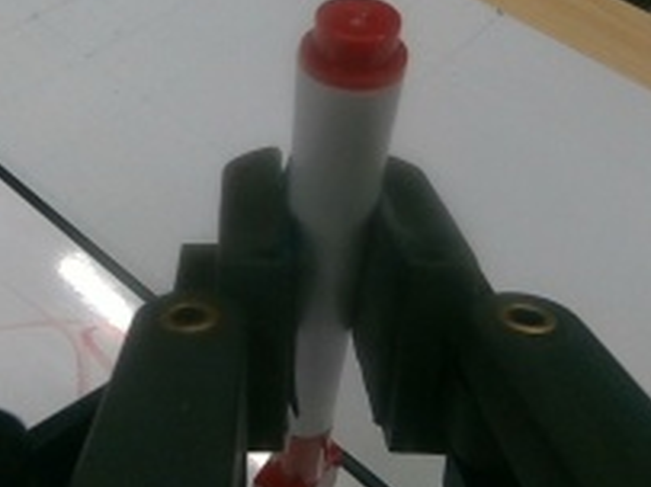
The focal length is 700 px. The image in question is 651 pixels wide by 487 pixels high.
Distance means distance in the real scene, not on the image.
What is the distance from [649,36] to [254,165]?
0.31 meters

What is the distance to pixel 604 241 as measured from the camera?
0.23 meters

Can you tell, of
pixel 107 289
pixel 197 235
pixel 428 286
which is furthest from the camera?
pixel 197 235

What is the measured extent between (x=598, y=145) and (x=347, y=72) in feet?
0.69

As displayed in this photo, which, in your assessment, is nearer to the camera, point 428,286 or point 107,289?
point 428,286

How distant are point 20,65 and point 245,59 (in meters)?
0.08

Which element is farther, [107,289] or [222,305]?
[107,289]

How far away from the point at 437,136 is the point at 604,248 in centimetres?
6.4

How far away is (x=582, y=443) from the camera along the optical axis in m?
0.06

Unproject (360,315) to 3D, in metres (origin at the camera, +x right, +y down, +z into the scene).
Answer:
(0.004, 0.009, 0.094)

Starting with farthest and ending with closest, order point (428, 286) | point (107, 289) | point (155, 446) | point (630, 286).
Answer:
point (630, 286), point (107, 289), point (428, 286), point (155, 446)

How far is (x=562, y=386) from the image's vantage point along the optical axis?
6.4 cm

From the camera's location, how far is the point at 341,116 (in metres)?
0.08

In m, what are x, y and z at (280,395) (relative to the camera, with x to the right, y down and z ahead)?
(-0.005, 0.017, 0.082)

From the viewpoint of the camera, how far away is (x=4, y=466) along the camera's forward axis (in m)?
0.06

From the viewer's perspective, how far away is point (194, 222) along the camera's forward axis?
0.20 metres

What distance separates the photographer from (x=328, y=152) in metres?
0.08

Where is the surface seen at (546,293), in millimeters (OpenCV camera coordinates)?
(64, 14, 212)

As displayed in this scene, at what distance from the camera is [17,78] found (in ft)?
0.73

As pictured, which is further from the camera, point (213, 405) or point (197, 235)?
point (197, 235)

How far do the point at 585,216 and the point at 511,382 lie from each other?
0.603 feet

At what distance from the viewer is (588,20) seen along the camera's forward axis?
34.5cm

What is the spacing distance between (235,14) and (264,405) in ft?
0.71
